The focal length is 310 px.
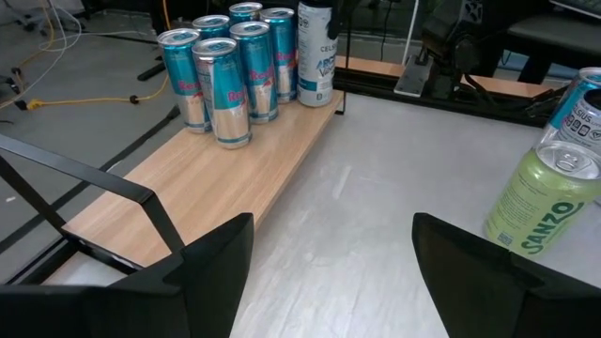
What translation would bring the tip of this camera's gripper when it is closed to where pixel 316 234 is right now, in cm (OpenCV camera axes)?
(0.6, 5.6, 25.6)

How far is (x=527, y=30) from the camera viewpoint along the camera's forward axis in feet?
2.263

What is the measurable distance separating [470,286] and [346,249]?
0.282m

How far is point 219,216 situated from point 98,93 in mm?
2769

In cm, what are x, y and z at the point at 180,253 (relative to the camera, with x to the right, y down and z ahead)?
(-3.0, 2.0, 7.3)

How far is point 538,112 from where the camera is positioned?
1.637ft

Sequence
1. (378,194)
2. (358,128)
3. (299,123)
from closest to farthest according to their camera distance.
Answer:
(378,194) → (299,123) → (358,128)

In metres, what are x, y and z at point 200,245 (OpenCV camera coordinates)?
(-0.026, 0.019, 0.078)

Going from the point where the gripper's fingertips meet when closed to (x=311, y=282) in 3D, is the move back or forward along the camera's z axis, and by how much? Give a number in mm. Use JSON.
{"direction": "forward", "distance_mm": 211}

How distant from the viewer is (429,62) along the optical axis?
65.9 cm

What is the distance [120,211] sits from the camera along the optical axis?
0.333 meters

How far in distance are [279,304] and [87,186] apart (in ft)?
5.924

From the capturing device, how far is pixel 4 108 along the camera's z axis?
233.3 centimetres

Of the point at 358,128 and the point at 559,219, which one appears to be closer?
the point at 559,219

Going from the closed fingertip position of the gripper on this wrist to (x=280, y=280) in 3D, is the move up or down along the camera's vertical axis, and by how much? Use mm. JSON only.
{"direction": "down", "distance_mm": 97}

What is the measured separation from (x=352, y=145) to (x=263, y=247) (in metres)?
0.227

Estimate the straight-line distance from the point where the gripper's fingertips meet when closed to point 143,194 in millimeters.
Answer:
125

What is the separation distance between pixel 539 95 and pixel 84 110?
273.8 cm

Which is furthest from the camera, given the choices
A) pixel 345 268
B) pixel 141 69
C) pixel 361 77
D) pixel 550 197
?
pixel 141 69

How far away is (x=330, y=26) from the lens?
40.4cm

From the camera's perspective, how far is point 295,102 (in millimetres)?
502

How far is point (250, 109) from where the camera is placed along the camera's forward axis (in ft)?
1.461

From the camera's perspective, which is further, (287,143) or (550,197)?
(287,143)

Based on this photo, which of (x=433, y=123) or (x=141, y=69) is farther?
(x=141, y=69)

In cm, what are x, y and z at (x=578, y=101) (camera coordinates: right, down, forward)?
(26.5, -6.7, 28.9)

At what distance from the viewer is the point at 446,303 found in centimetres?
8.4

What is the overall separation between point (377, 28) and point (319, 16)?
348.1cm
